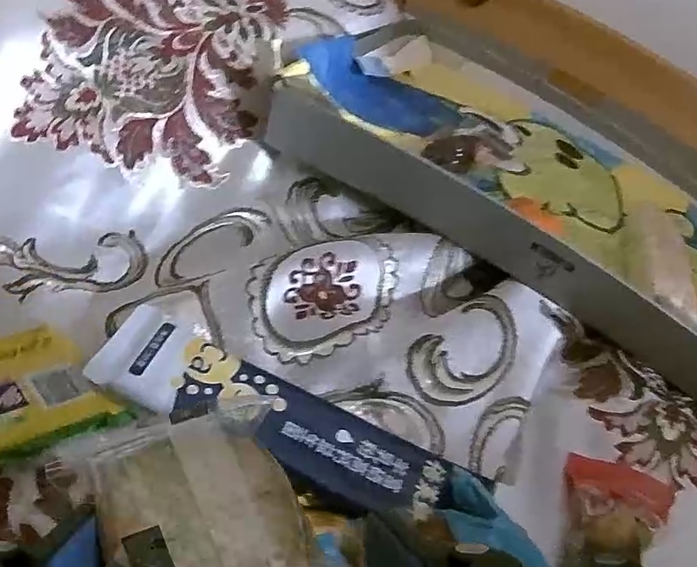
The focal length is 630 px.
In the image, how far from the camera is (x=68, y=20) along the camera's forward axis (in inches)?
12.52

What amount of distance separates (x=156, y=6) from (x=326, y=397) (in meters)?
0.271

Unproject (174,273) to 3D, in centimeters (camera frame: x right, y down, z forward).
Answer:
(-8.7, -0.6, 31.1)

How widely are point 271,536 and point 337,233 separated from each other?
0.233 metres

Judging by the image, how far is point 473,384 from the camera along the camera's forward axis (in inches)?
10.72

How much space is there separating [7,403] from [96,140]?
0.167 meters

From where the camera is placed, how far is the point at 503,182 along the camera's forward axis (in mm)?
407

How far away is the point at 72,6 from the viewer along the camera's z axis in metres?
0.324

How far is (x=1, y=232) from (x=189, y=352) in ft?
0.369

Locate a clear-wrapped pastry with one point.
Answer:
(205, 531)

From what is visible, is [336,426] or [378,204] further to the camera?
[378,204]

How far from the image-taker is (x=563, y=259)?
30.4cm

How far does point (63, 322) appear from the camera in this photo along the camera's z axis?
0.254 m

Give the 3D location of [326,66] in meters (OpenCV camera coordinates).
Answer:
(-0.010, -0.136, 0.380)

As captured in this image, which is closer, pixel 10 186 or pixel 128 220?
pixel 10 186

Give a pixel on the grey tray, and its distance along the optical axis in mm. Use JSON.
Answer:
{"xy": [528, 245], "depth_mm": 310}

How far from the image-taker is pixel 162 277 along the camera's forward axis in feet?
1.011

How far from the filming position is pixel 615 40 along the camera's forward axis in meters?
0.474

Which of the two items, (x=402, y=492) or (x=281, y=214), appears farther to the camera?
(x=281, y=214)
